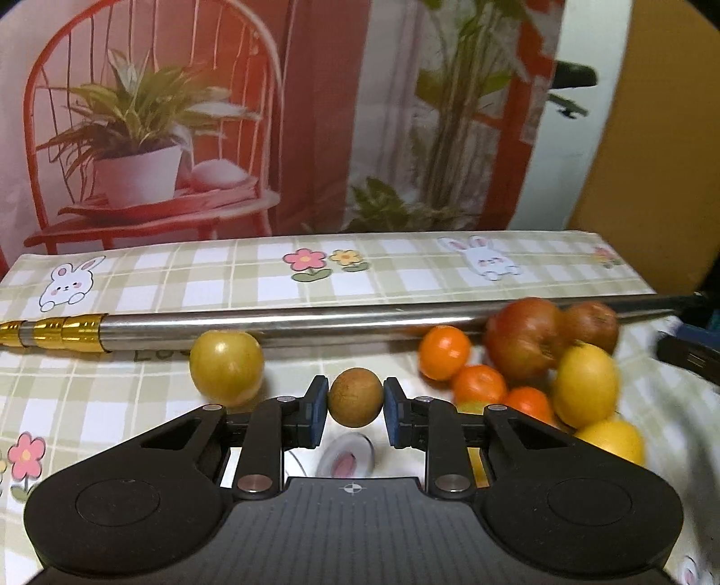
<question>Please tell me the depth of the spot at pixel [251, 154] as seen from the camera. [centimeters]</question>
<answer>approx. 44.6 cm</answer>
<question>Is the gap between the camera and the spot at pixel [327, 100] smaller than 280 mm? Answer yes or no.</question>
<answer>no</answer>
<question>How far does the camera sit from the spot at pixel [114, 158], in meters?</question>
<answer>approx. 0.362 m</answer>
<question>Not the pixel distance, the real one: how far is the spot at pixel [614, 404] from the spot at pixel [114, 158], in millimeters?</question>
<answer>approx. 629 mm</answer>
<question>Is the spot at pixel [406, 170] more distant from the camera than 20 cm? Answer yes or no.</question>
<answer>yes</answer>
